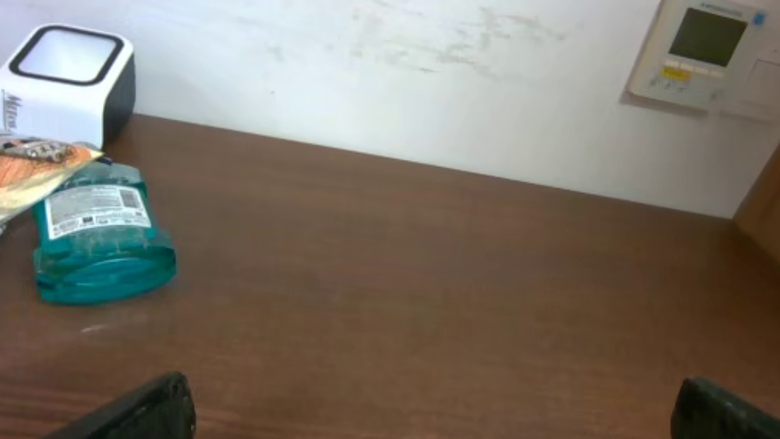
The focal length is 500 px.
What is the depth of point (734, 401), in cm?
7.9
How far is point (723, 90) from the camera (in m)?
0.64
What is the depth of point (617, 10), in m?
0.57
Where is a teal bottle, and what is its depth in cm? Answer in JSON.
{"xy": [105, 251], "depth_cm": 31.0}
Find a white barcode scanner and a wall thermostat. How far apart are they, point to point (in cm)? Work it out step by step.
White barcode scanner: at (60, 88), depth ≈ 43.6 cm
Wall thermostat: at (694, 70), depth ≈ 61.7 cm
Gap in the image plane ≈ 65.7 cm
Depth gap = 61.7 - 43.6 = 18.1 cm
Straight-line distance = sqrt(gap in the image plane^2 + depth gap^2) = sqrt(65.7^2 + 18.1^2) = 68.1 cm
